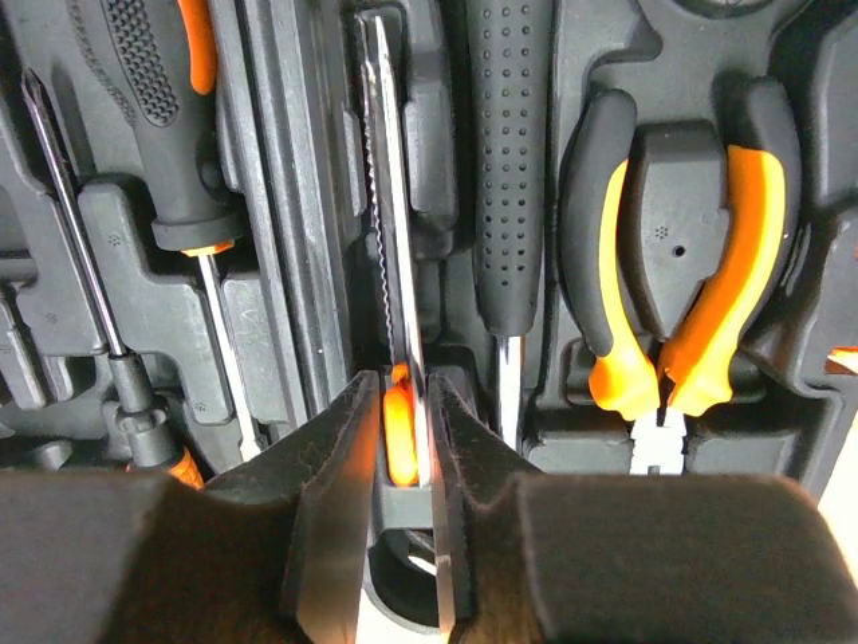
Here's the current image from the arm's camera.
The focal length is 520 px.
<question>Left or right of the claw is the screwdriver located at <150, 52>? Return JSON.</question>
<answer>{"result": "left"}</answer>
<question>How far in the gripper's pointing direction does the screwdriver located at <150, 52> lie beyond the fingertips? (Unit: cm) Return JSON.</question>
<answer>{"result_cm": 4.2}</answer>
